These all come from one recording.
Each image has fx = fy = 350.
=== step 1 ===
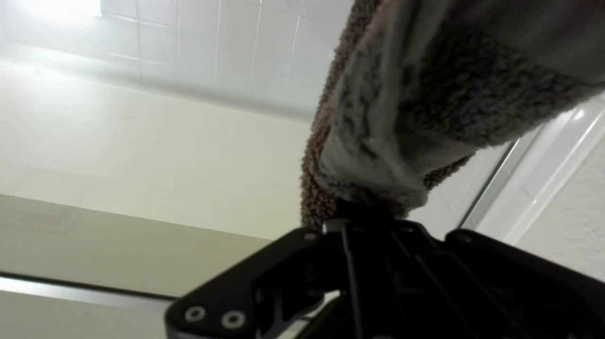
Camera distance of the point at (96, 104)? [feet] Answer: 3.6
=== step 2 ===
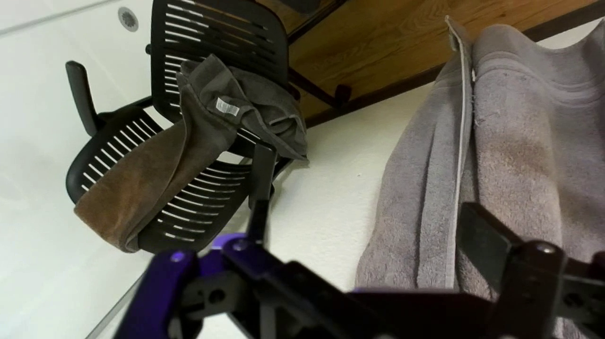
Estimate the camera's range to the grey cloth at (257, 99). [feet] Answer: 3.1
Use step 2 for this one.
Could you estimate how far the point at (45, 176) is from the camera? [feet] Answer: 3.6
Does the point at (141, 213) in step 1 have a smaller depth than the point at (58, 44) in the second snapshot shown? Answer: No
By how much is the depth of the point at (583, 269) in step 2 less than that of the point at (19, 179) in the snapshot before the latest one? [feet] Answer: 3.8
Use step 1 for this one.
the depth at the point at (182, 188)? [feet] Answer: 4.2
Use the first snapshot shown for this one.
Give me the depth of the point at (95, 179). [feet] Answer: 4.2
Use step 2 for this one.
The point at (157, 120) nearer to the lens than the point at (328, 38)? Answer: Yes
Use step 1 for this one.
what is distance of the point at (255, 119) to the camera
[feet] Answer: 3.7
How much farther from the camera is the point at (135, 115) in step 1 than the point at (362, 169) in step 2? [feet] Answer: 0.7
